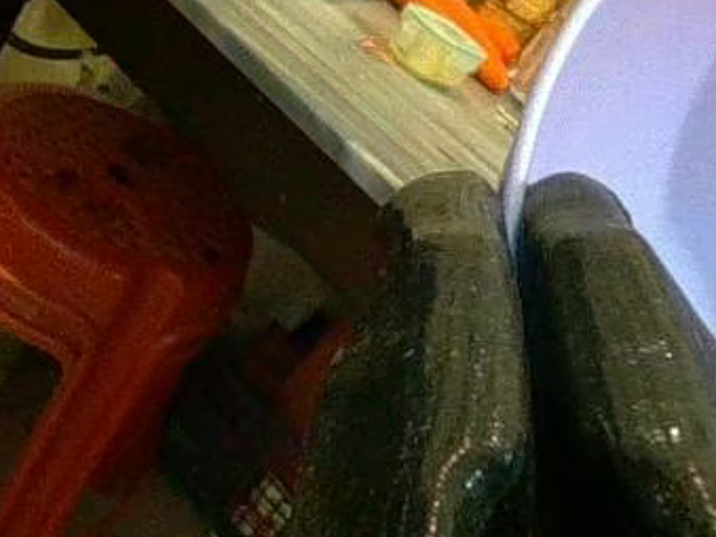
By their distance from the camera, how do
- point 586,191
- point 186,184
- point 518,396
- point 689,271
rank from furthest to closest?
point 186,184 → point 689,271 → point 586,191 → point 518,396

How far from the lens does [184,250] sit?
2.721 ft

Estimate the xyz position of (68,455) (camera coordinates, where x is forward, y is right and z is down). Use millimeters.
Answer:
(839, -269, 173)

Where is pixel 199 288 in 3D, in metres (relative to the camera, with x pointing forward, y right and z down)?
(0.813, -0.147, 0.017)

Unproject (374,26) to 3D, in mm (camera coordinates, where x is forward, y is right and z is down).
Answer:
(819, 16, -237)

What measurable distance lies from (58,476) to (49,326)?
0.165m

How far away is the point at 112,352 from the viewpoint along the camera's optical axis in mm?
793

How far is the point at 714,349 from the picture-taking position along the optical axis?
0.067m

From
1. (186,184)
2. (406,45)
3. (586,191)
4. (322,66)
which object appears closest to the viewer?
(586,191)

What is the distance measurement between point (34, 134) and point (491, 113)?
444mm

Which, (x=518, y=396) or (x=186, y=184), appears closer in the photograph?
(x=518, y=396)

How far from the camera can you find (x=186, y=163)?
0.952 metres

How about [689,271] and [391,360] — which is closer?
[391,360]

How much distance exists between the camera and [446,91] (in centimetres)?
79.3

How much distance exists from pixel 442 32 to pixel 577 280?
716 millimetres

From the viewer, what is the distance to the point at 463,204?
0.269ft

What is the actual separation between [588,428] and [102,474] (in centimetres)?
87.6

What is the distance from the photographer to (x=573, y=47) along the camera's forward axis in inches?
3.79

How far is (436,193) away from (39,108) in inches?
33.99

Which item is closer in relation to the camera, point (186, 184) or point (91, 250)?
point (91, 250)

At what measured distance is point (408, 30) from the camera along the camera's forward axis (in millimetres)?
753

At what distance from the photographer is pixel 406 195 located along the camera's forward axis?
0.283 feet

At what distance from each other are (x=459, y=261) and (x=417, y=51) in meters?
0.708
